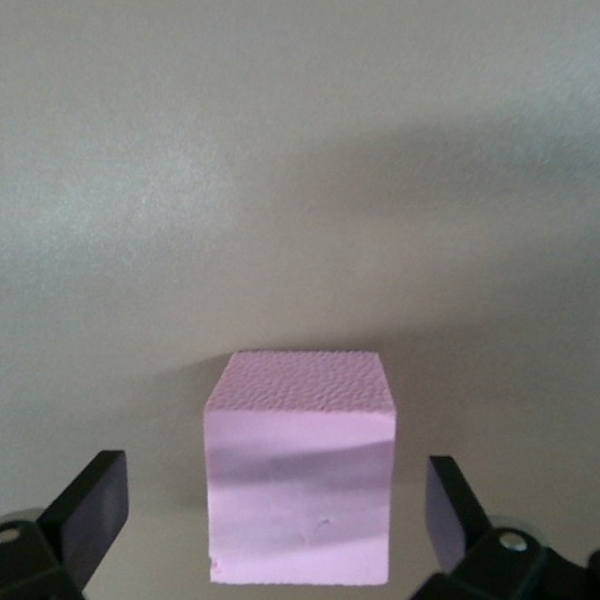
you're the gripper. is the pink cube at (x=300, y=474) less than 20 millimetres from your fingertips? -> yes
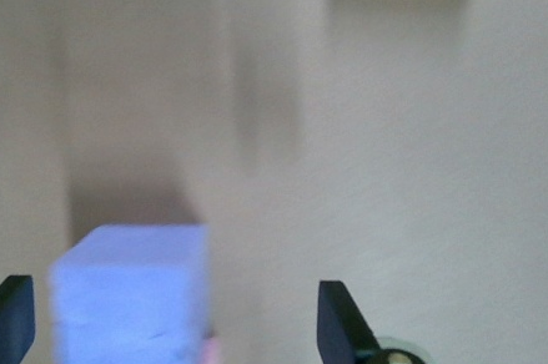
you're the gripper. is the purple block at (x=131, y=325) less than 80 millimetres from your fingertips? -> yes
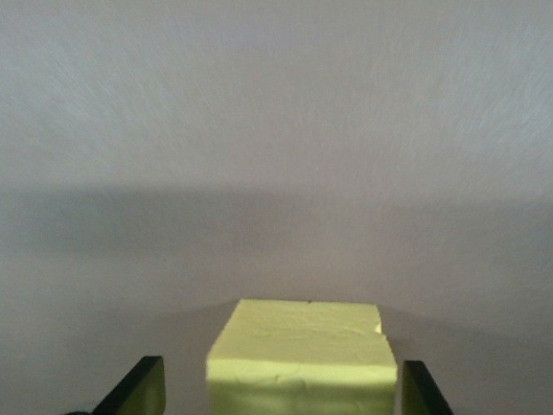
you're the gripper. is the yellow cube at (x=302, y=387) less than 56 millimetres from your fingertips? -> yes
